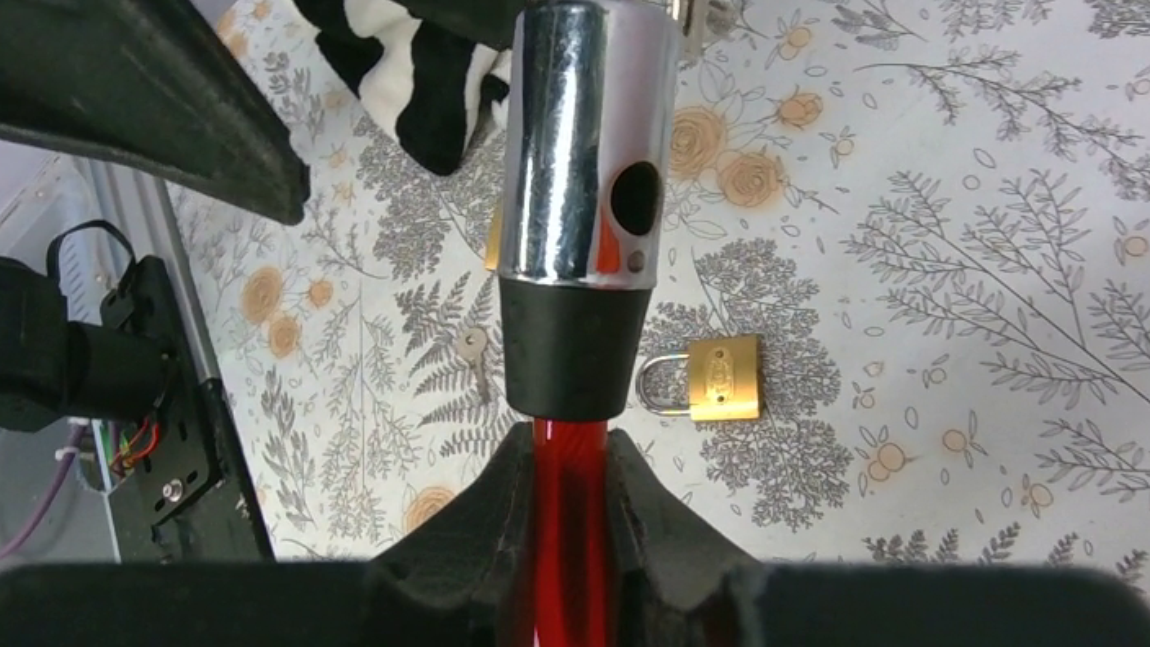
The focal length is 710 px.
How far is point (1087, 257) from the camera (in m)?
0.27
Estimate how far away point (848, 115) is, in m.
0.32
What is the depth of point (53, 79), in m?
0.10
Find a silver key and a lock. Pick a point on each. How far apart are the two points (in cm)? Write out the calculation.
Silver key: pixel (471, 342), depth ≈ 38.9 cm
Lock: pixel (721, 358), depth ≈ 31.2 cm
Gap in the image plane ≈ 12.2 cm
Depth gap = 38.9 − 31.2 = 7.7 cm
Distance = √(gap in the image plane² + depth gap²) = √(12.2² + 7.7²) = 14.4 cm
